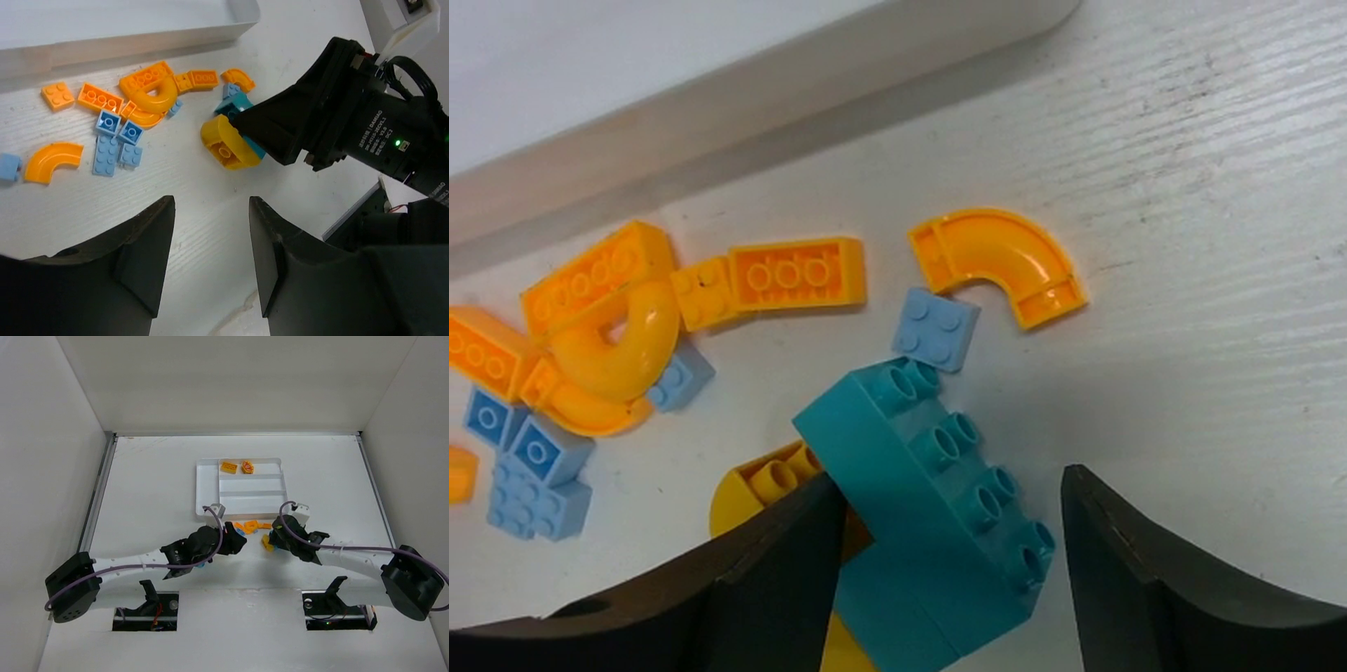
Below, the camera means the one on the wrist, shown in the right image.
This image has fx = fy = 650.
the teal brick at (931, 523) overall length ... 2.4in
